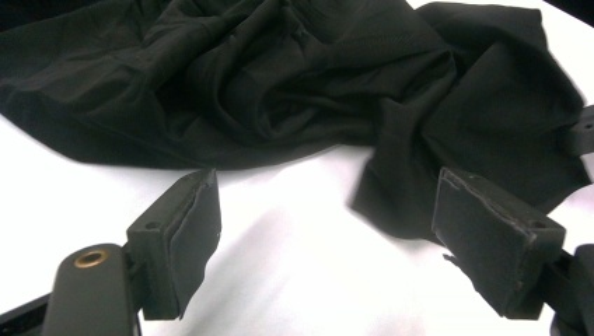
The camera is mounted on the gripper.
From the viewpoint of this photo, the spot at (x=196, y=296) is twelve centimetres away.
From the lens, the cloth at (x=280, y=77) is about thirteen centimetres away.
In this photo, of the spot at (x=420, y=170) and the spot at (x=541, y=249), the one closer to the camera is the spot at (x=541, y=249).
